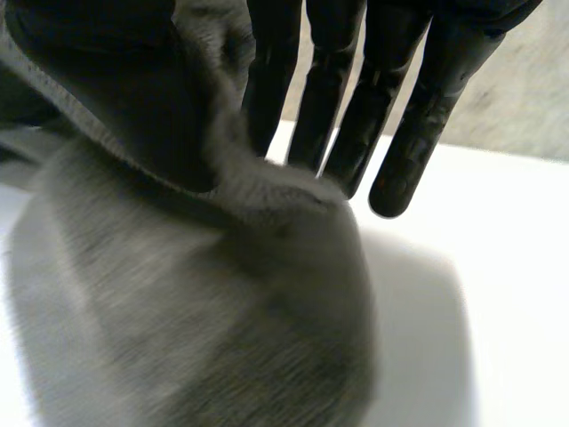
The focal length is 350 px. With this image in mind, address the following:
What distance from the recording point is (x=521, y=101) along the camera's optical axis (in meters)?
0.48

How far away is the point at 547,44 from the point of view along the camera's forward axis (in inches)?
17.75

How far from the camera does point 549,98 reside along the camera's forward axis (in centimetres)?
46.6

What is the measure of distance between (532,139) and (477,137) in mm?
68

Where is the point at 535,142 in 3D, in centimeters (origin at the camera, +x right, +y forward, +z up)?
(35.7, 48.7, 9.5)

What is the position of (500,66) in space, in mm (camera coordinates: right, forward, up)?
(301, 478, 199)

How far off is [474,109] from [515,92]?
0.05 m

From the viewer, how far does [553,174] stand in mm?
457

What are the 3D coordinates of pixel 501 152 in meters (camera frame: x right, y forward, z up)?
(0.322, 0.507, 0.085)

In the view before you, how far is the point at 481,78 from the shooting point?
491mm

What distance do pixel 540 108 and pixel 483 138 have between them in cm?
7.6

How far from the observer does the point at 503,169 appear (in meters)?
0.47

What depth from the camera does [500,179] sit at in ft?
1.49

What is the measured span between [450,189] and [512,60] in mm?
201

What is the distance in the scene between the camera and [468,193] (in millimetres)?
441

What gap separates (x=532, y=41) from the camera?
1.495 ft
